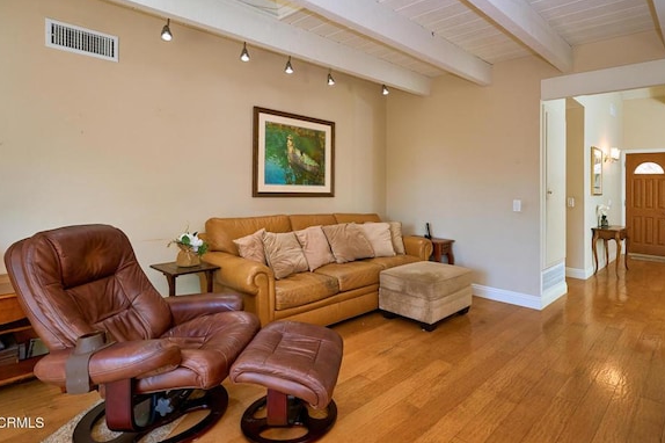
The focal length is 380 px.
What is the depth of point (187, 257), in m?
3.04
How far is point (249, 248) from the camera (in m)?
3.31
